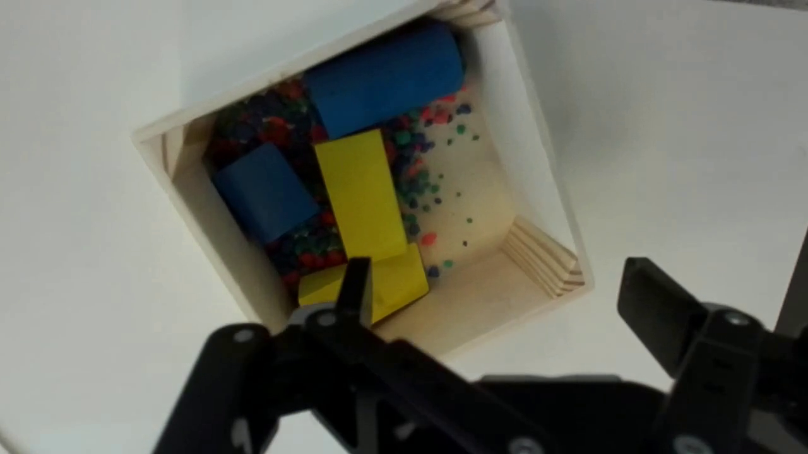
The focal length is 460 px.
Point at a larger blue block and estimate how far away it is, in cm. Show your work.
Position in the image: (394, 74)
Edges: (315, 105), (458, 50)
Size in the image = sqrt((458 - 315)^2 + (105 - 50)^2) = 153 px
Actual size: about 6.0 cm
Distance from the camera = focal length * actual size / size in the image = 460 * 6.0 / 153 = 18.0 cm
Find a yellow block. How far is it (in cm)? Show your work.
Position in the image: (351, 158)
Edges: (347, 137), (378, 259)
Size in the image = sqrt((378 - 347)^2 + (259 - 137)^2) = 126 px
Actual size: about 5.7 cm
Distance from the camera = focal length * actual size / size in the image = 460 * 5.7 / 126 = 20.8 cm
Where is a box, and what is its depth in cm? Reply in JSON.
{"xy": [509, 243], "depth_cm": 23.6}
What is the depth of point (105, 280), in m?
0.216
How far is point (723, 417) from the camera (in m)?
0.075
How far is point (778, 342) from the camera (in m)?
0.112
